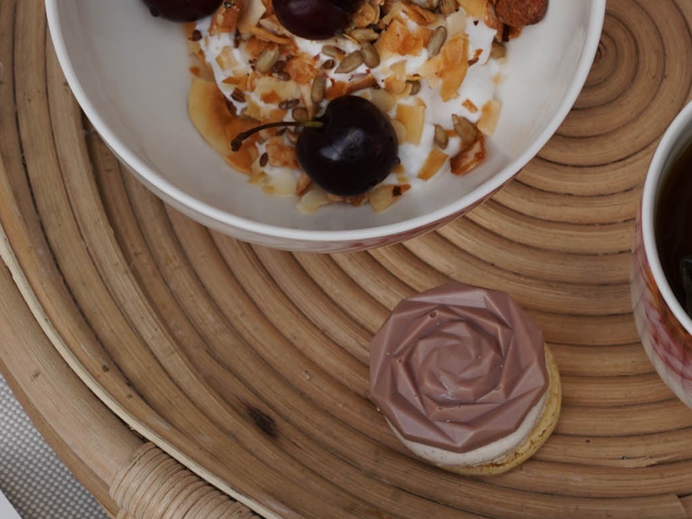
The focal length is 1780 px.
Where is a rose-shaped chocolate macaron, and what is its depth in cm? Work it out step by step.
Position in the image: (461, 373)
Opposite edges: (388, 319), (550, 429)
Apparent size = √((550 - 388)² + (429 - 319)²) = 196 px
Actual size ≈ 5.3 cm
Distance from the camera = focal length · actual size / apparent size = 1780 · 5.3 / 196 = 48.1 cm
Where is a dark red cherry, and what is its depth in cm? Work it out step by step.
Position in the image: (348, 147)
Opposite edges: (314, 182), (381, 112)
Apparent size = √((381 - 314)² + (182 - 112)²) = 97 px
Actual size ≈ 2.6 cm
Distance from the camera = focal length · actual size / apparent size = 1780 · 2.6 / 97 = 47.7 cm
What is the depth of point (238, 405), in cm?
49.6
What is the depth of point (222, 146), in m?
0.496
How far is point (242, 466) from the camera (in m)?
0.485
